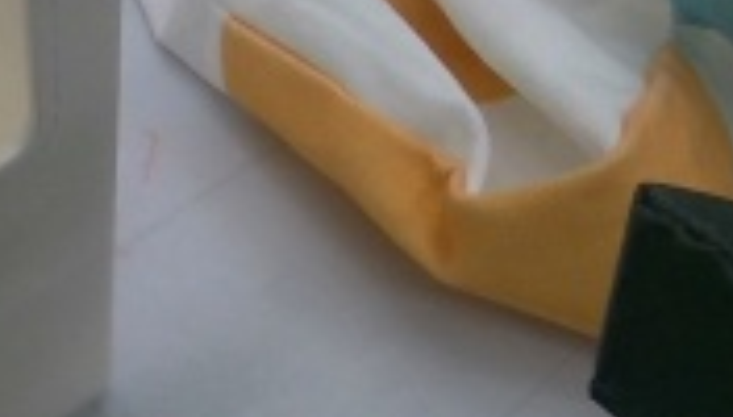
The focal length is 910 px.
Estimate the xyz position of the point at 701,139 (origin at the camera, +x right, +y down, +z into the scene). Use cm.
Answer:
(6.9, -1.4, 21.4)

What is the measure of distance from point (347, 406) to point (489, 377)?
36 millimetres

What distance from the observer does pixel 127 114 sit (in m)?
0.249

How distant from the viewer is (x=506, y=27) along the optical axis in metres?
0.229

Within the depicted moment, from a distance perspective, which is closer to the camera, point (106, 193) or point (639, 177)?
point (106, 193)

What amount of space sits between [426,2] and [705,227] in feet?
0.602

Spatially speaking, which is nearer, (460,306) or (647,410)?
(647,410)

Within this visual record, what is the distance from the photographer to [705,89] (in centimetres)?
22.4

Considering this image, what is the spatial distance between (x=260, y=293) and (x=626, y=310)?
13.3 centimetres

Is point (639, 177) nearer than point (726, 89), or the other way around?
point (639, 177)

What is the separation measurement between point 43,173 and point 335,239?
0.394 feet

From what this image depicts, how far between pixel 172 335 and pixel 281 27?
77 mm

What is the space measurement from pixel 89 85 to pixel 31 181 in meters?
0.016

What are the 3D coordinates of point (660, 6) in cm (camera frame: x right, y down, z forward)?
(6.4, -4.4, 22.7)

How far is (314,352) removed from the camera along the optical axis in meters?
0.215

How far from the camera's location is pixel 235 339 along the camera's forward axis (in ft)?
0.694

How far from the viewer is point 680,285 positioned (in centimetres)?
9.3

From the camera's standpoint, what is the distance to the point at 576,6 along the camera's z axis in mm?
229

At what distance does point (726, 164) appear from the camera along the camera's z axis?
0.221m

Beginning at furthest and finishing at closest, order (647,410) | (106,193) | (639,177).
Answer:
(639,177), (106,193), (647,410)

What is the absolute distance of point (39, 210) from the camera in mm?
129

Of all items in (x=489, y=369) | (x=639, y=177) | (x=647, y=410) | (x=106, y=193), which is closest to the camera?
(x=647, y=410)

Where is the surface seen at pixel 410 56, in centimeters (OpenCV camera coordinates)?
(0.8, -3.4, 21.6)
